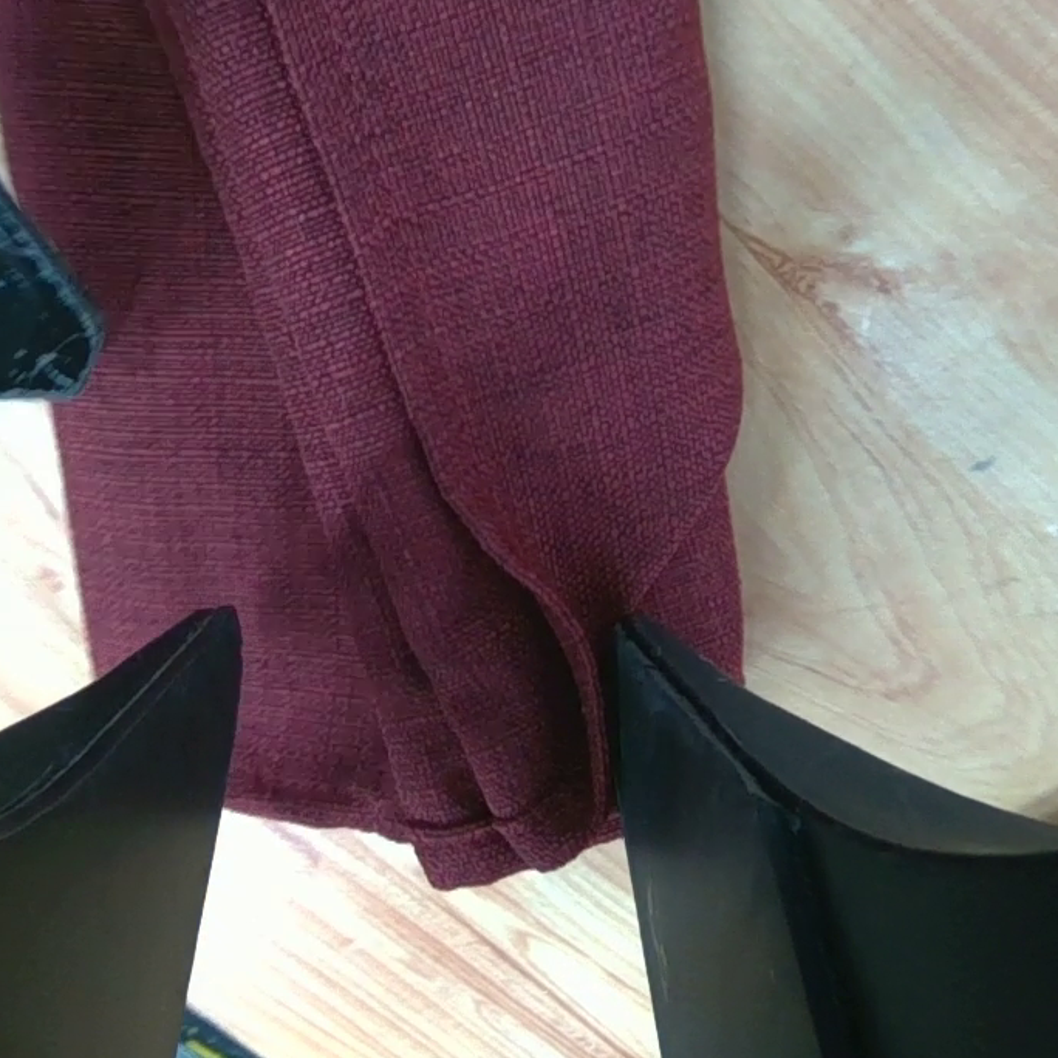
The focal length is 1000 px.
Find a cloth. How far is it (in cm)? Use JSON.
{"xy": [365, 167], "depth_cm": 13.0}
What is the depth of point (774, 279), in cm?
14.5
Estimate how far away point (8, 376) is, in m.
0.126
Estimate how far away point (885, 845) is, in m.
0.063
